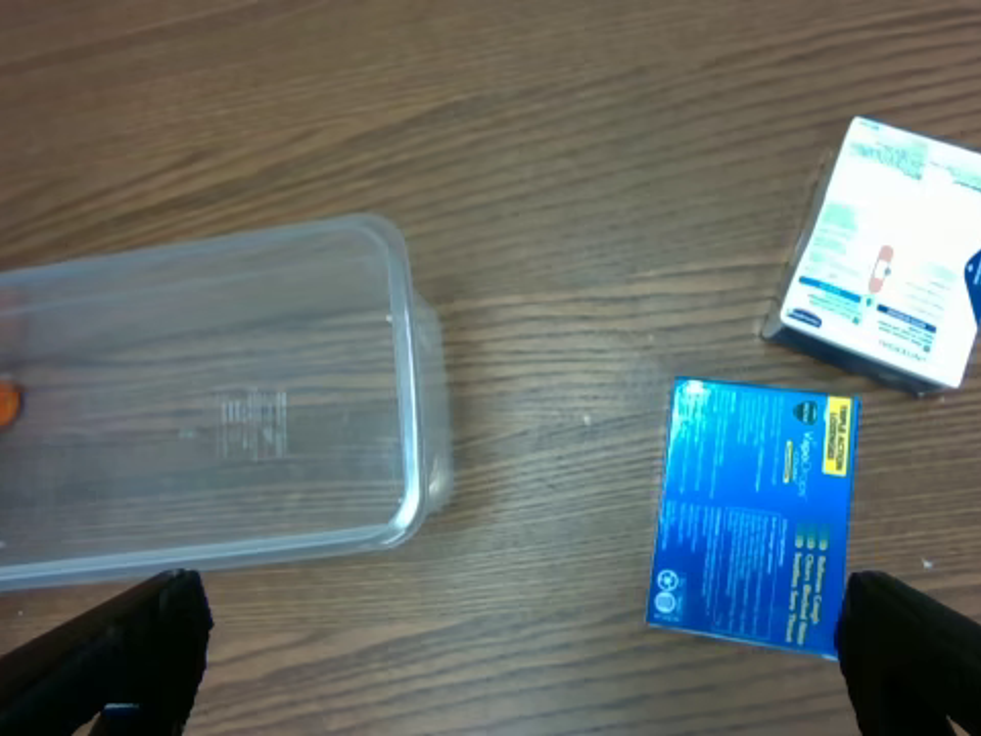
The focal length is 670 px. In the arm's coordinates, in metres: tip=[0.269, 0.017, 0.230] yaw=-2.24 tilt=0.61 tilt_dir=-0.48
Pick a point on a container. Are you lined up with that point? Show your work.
Container: pixel (225, 440)
Where the gripper would land, going straight down: (577, 517)
Gap right in the image ≈ -0.194 m
Gap up in the image ≈ 0.038 m
Image right, in the arm's axes = (cos(yaw), sin(yaw)) = (cos(-2.24), sin(-2.24)) = (-0.620, -0.784)
Image up, in the arm's axes = (-sin(yaw), cos(yaw)) = (0.784, -0.620)
Move = gap right · image right + gap up · image up = -0.194 · (-0.620, -0.784) + 0.038 · (0.784, -0.620) = (0.150, 0.129) m
Goal = tip + move = (0.269, 0.017) + (0.150, 0.129) = (0.419, 0.146) m
Length of the move = √(0.150² + 0.129²) = 0.198 m
Lined up (within 0.02 m)? 0.198 ≥ 0.02, so no
